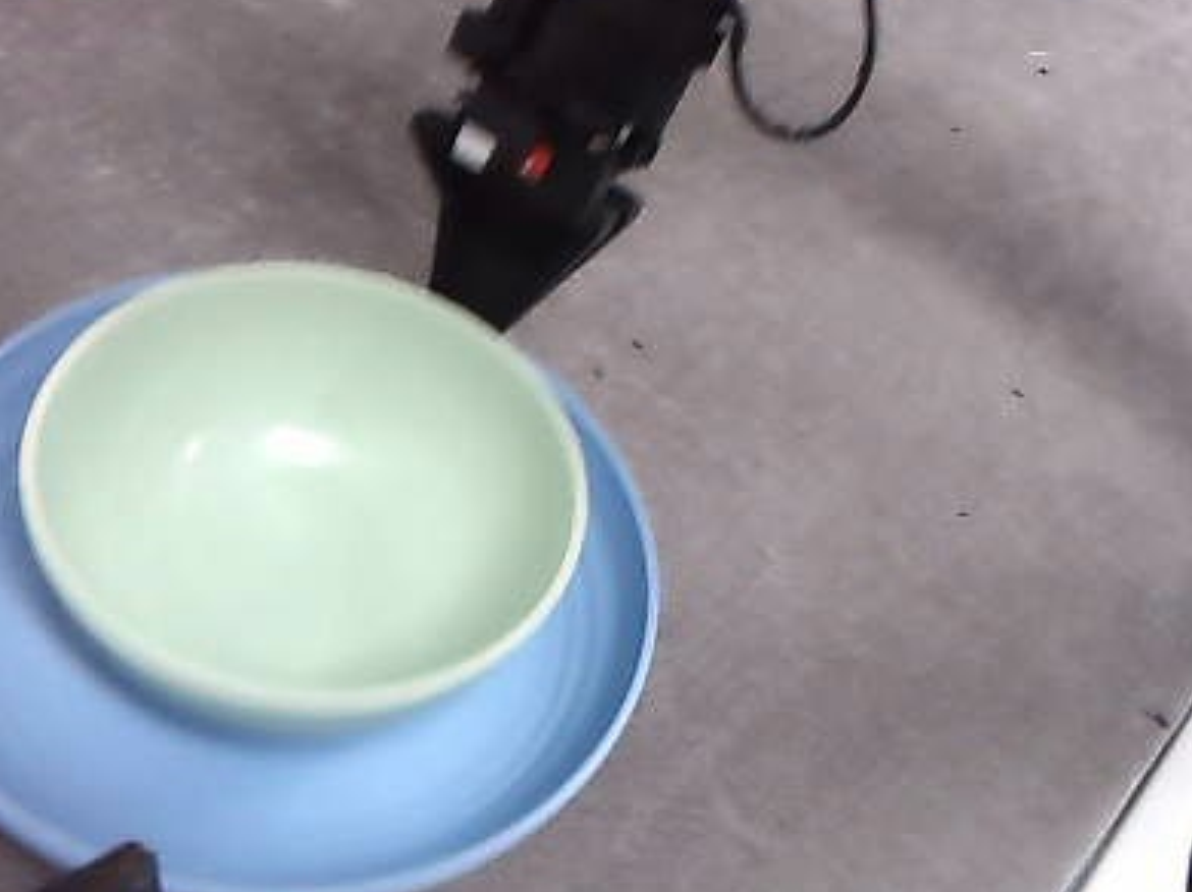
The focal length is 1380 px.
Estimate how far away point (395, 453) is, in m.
0.444
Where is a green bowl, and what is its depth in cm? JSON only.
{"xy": [307, 493], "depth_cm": 43.6}
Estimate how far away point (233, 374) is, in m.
0.427
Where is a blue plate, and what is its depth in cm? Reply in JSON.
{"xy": [261, 823], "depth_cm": 38.6}
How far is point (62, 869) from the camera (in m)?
0.386
